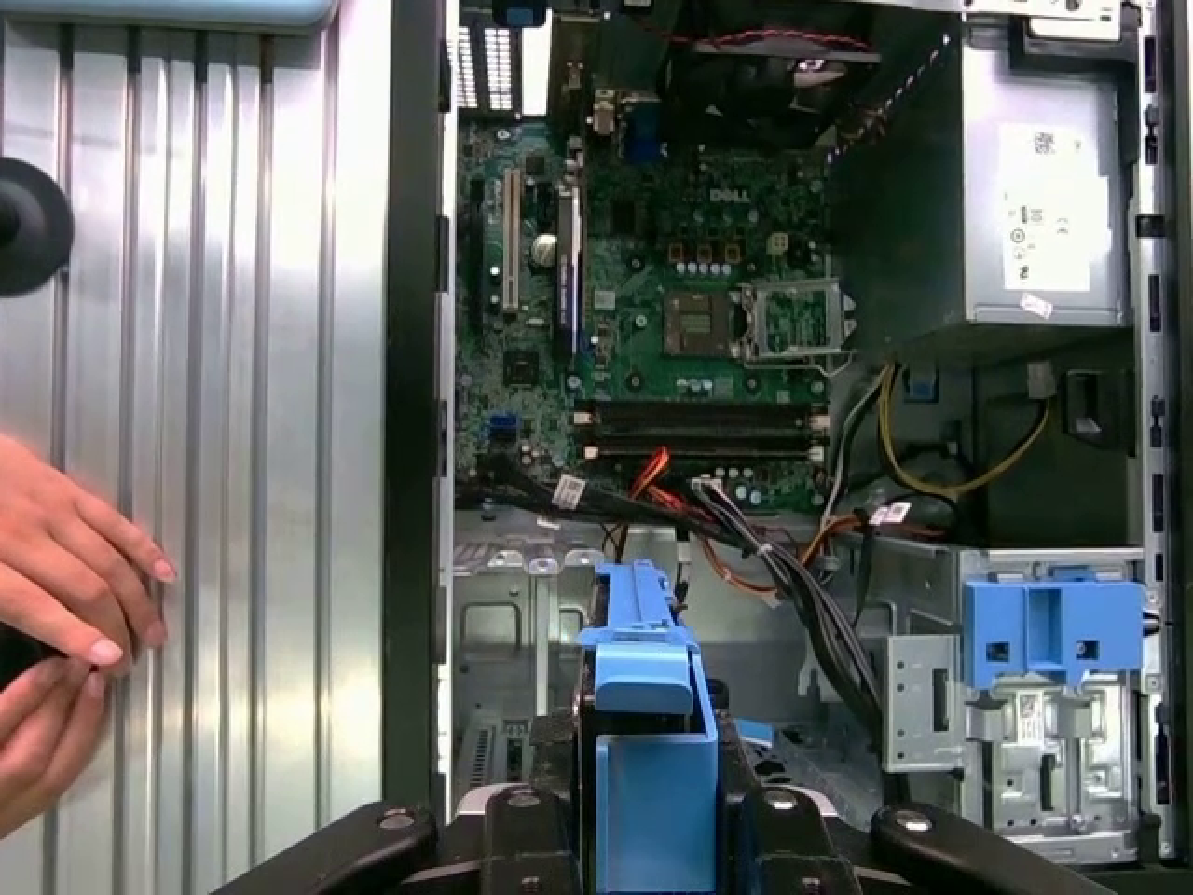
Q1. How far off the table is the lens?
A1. 47.4 cm

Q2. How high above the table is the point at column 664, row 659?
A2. 34.2 cm

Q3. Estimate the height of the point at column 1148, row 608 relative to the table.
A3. 16.1 cm

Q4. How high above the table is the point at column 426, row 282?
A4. 17.3 cm

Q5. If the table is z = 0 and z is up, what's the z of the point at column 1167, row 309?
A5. 16.1 cm

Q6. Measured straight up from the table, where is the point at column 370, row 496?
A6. 0.0 cm

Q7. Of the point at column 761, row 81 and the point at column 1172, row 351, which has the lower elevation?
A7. The point at column 761, row 81

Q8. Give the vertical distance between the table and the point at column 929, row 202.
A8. 12.1 cm

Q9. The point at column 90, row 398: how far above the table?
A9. 0.0 cm

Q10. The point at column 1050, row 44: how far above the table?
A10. 15.9 cm

